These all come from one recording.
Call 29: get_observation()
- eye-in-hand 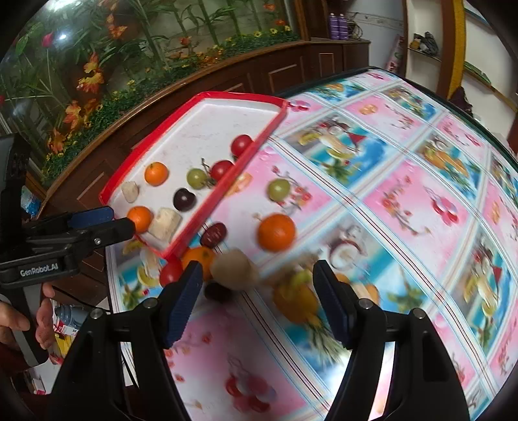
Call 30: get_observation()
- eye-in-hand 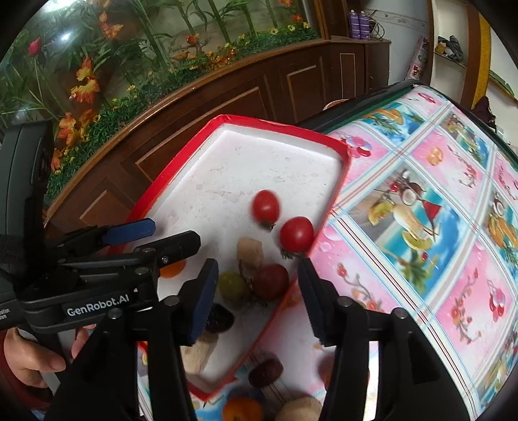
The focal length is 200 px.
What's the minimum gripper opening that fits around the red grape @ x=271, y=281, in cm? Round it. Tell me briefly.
Close to 3 cm.

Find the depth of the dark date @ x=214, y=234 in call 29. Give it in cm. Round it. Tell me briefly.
Around 19 cm.

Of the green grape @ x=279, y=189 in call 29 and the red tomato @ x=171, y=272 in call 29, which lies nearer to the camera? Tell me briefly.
Closer: the red tomato

